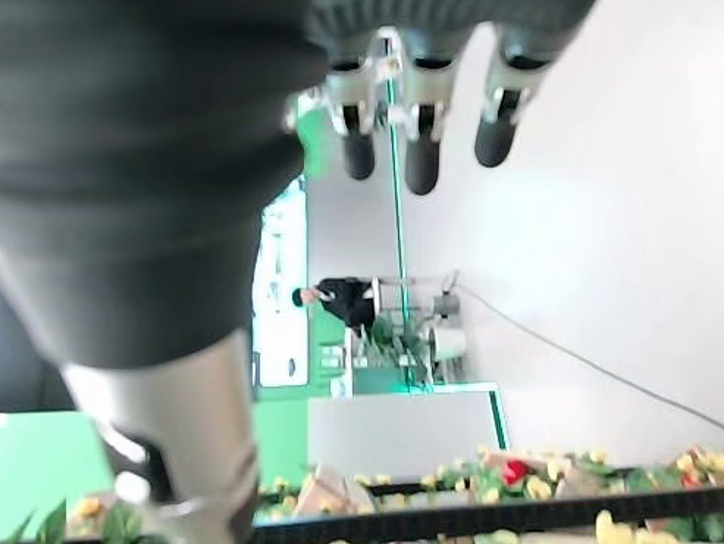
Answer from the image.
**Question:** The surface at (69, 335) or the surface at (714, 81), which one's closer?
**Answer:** The surface at (69, 335).

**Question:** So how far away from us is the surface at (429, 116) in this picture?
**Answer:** 171 millimeters.

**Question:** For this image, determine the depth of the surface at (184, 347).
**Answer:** 78 millimeters.

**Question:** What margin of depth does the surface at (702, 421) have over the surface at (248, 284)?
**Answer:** 1059 millimeters.

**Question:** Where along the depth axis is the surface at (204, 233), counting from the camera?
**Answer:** 67 millimeters.

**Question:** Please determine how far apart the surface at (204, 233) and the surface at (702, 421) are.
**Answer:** 1431 millimeters.

